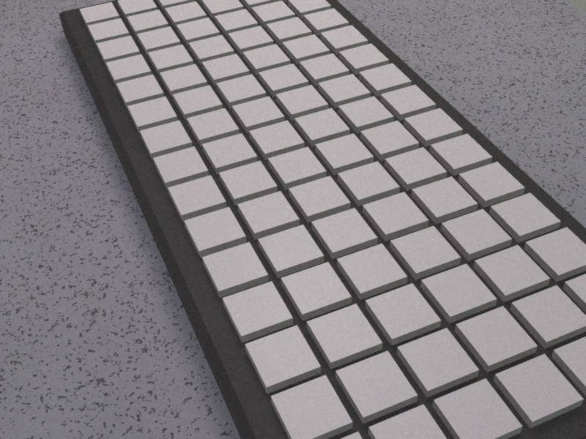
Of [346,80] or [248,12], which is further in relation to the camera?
[248,12]

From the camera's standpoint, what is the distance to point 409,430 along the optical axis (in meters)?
0.187

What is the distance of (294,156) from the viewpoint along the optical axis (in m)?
0.271

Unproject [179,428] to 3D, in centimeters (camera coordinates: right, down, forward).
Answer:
(-3.2, 5.9, 20.9)

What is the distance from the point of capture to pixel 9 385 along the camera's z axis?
0.727ft

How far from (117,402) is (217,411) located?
30mm

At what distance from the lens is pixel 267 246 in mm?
237

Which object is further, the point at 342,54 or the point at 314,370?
the point at 342,54

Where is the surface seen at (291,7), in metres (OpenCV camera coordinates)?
(-0.001, -0.104, 0.364)

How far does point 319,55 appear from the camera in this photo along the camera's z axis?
327 millimetres

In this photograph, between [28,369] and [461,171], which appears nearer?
[28,369]

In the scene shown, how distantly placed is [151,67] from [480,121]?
14.4 cm

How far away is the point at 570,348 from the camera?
0.204 meters

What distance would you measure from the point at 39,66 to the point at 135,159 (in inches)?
4.49

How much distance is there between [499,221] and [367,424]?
0.293 ft

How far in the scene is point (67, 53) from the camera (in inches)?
14.47

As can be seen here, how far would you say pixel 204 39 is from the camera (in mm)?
338

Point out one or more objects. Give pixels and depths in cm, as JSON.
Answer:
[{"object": "keyboard", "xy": [338, 226], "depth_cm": 24.3}]
